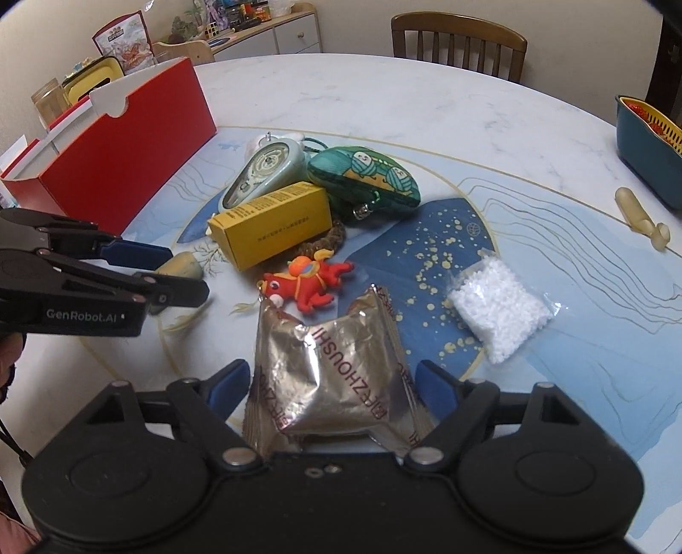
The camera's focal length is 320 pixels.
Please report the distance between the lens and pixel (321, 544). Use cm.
3.6 centimetres
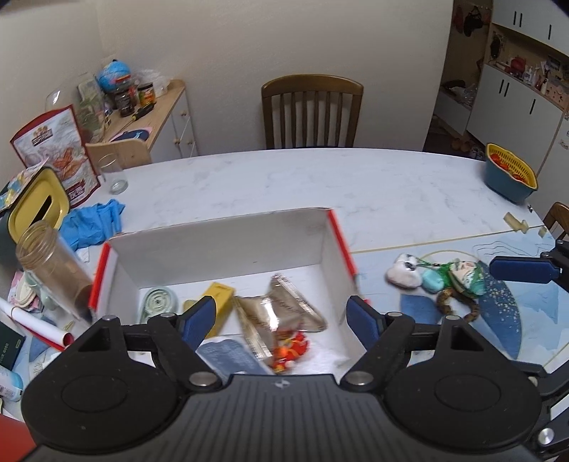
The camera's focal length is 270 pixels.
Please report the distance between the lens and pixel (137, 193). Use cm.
50.8 centimetres
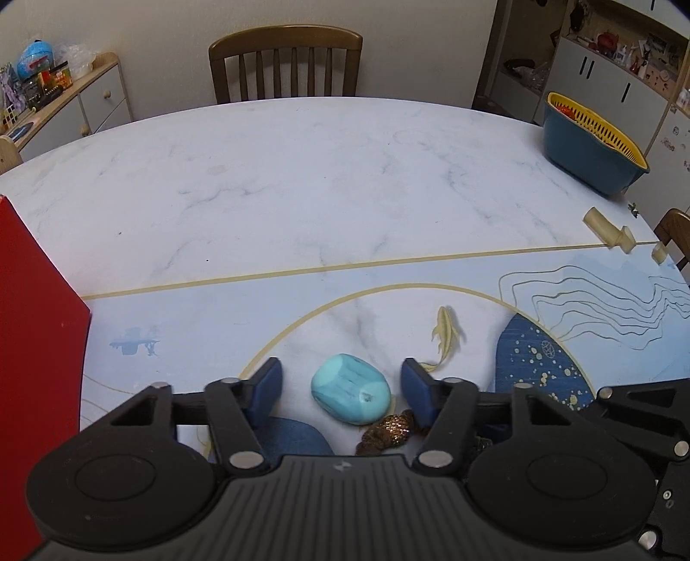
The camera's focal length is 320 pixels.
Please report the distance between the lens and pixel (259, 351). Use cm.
17.4 centimetres
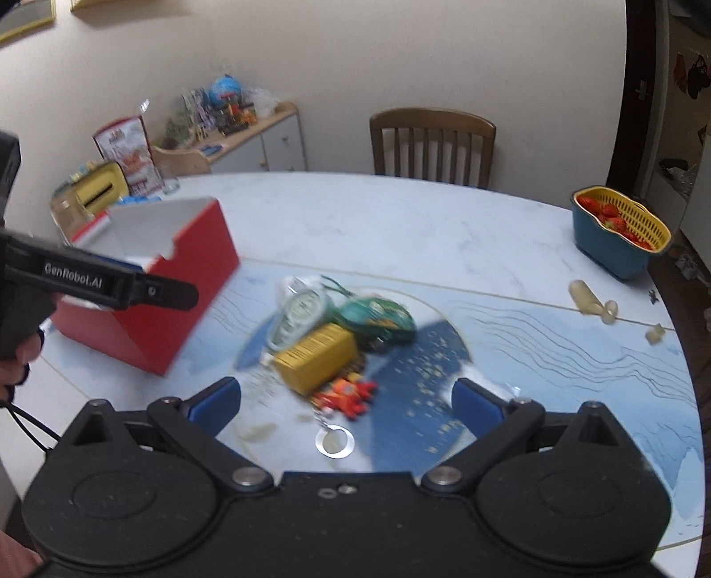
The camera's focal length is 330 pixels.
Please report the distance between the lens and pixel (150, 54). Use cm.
74.3 centimetres
